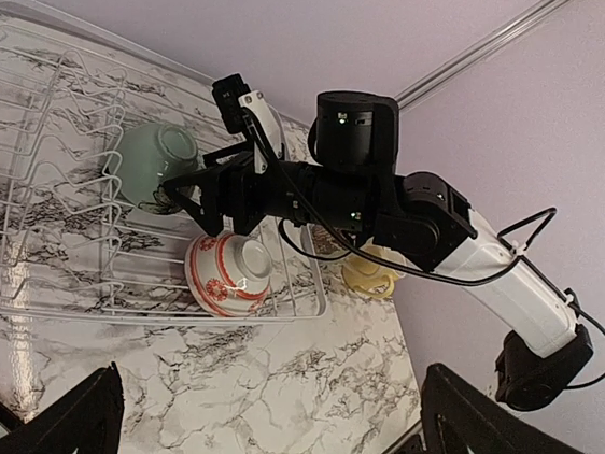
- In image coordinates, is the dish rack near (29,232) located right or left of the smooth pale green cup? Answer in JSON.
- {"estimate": "left"}
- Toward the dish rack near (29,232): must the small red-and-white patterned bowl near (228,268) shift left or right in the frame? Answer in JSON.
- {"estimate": "left"}
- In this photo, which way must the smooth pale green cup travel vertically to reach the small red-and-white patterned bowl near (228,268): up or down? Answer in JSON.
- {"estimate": "down"}
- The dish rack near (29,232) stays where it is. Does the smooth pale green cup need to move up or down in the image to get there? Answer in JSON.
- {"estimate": "down"}
